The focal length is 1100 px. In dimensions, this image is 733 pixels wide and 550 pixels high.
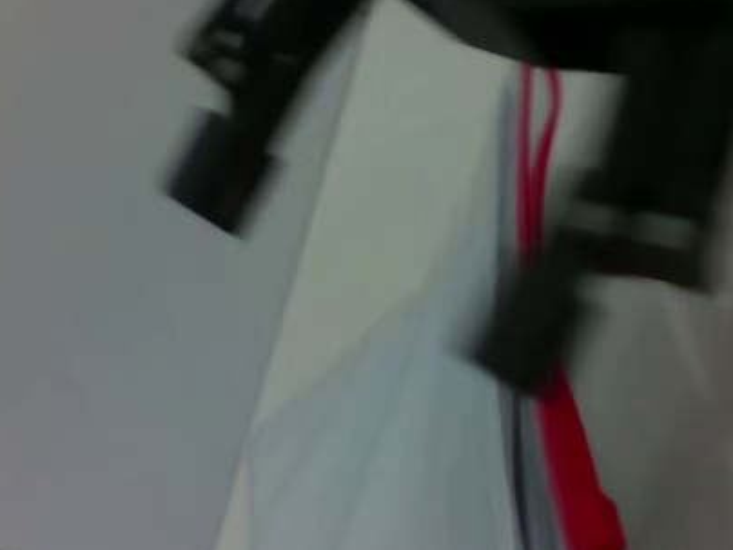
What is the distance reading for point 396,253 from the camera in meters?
0.497

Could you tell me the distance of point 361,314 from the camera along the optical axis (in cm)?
49.4

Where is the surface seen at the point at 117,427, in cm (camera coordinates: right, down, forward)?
(-11.0, 6.8, 48.2)

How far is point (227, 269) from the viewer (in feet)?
1.811

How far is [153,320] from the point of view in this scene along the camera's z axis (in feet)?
1.678

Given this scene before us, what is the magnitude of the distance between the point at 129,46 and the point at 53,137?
0.074m

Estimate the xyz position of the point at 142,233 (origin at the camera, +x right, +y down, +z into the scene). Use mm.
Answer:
(-107, -20, 521)

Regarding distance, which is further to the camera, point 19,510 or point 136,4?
point 136,4

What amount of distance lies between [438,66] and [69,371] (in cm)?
23.9

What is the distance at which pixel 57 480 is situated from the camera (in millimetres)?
455

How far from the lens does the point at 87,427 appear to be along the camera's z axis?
1.548ft

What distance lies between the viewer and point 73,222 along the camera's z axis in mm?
495

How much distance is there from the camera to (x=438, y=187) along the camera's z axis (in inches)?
19.67

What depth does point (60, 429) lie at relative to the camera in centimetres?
46.2

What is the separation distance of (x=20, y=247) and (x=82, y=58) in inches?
4.22

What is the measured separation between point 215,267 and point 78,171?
84 mm

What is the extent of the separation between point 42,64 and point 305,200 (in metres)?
0.163

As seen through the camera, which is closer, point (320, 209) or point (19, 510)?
point (19, 510)

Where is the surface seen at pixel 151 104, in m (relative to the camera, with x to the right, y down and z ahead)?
(-0.108, -0.086, 0.547)
